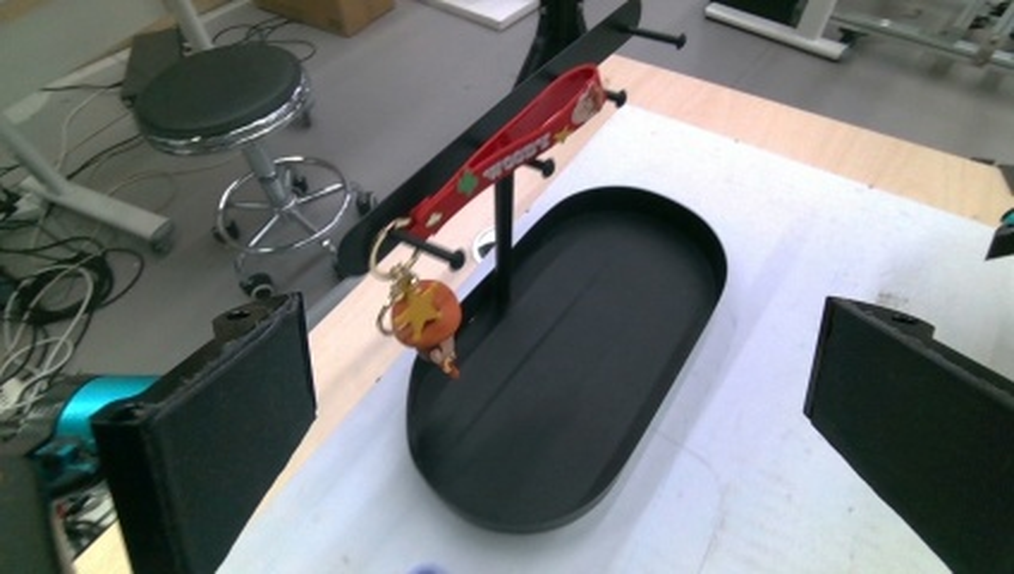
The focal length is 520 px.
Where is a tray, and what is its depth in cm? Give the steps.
Pixel: (596, 359)
Endpoints: (476, 288), (652, 420)
Span in pixels = √((652 - 476)² + (420 - 288)²) = 220 px
Physical span ≈ 15.5 cm
Depth = focal length × physical span / span in pixels = 520 × 15.5 / 220 = 36.6 cm
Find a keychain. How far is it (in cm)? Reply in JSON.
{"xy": [501, 149], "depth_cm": 22.4}
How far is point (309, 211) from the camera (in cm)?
130.8
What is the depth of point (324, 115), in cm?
160.6
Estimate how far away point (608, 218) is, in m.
0.46
